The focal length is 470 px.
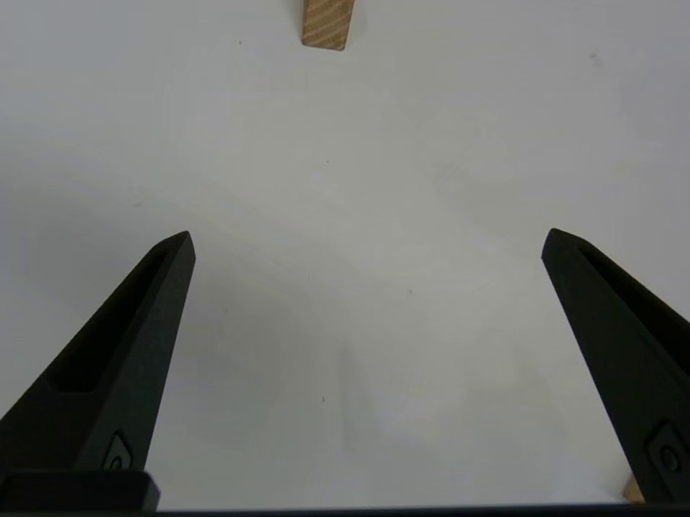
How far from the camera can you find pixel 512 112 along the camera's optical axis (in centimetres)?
29.5

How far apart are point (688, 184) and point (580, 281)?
0.30 metres

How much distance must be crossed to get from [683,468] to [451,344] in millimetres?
226

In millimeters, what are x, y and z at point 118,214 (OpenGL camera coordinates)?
(-122, 24, -248)

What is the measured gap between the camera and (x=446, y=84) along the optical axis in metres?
0.28

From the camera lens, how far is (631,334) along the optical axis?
87 mm

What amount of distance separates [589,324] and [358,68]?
0.704ft

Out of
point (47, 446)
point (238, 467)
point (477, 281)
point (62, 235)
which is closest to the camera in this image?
point (47, 446)

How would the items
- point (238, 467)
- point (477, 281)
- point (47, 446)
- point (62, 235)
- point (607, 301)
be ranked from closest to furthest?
point (47, 446) → point (607, 301) → point (62, 235) → point (238, 467) → point (477, 281)

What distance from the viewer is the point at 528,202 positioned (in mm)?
302

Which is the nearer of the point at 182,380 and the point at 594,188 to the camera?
the point at 182,380

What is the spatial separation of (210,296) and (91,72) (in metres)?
0.13

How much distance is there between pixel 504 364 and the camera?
0.31 metres

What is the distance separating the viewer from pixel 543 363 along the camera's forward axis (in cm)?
31.5

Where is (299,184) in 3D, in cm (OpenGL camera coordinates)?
(-2.6, 4.3, -26.8)

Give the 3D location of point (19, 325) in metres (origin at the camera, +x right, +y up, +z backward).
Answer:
(-0.172, -0.035, -0.241)

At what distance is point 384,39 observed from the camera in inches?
10.74

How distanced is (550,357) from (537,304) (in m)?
0.04

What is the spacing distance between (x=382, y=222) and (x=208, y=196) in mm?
102

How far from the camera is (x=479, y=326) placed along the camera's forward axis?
0.30 meters

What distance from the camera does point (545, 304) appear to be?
311 mm

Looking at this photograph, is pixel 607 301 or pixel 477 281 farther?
pixel 477 281
